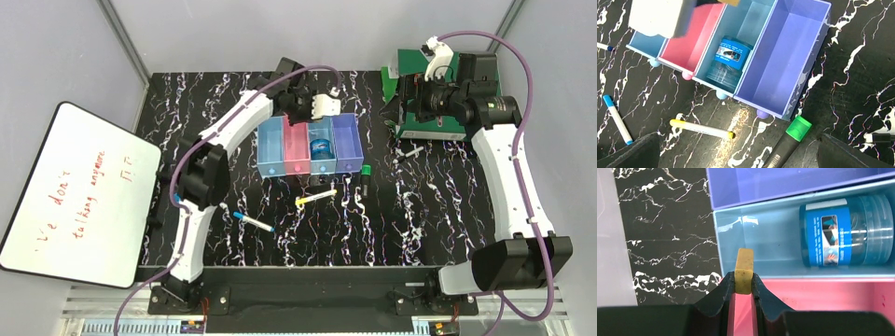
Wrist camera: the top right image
The green-capped marker at pixel [788, 144] appears at a camera distance of 42.1cm.
Seen from the wrist camera, the green-capped marker at pixel [788, 144] is offset from the fingertips by 7.7cm to the right.
Moving straight along its axis, the tool tip reaches the level of the yellow-and-white pen at pixel [702, 128] after 19.9cm.
The lateral move that lines the hand up with the yellow-and-white pen at pixel [702, 128] is 6.1cm to the left.
